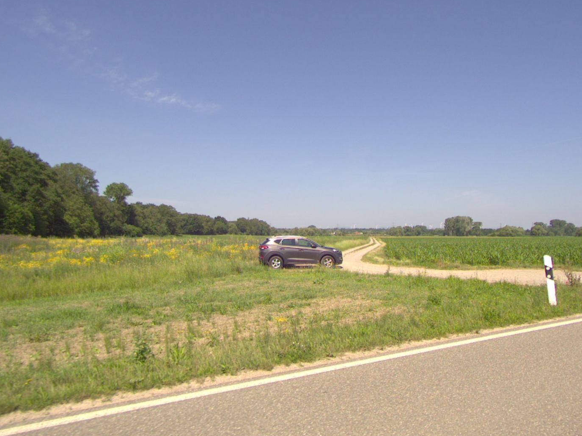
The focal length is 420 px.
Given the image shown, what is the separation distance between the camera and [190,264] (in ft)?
58.0

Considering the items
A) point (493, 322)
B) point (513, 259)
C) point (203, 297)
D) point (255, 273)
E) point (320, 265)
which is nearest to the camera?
point (493, 322)

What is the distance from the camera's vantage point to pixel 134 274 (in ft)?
51.3

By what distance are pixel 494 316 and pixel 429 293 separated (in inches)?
168

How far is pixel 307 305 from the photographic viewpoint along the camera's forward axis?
10.9 m

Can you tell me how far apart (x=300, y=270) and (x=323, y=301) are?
7.31m

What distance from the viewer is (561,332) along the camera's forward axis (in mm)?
6052

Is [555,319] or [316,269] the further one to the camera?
[316,269]

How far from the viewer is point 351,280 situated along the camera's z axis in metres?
14.7

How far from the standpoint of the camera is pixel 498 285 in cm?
1259

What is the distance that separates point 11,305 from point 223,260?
997cm

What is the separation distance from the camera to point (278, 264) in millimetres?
20459

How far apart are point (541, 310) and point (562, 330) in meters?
1.47

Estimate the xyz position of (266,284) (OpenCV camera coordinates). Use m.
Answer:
(-0.87, 2.27, 14.64)

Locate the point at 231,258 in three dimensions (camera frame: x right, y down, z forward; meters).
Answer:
(-2.82, 1.84, 19.61)

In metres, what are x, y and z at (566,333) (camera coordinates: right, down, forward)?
(3.92, 1.58, 6.02)

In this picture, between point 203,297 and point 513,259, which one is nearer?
point 203,297

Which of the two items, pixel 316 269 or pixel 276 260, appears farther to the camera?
pixel 276 260

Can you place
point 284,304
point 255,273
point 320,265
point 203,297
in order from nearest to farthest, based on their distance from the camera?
point 284,304, point 203,297, point 255,273, point 320,265

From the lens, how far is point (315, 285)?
13970 millimetres

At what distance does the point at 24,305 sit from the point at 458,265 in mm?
18914

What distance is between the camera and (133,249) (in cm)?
1956

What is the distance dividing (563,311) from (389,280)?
752 centimetres
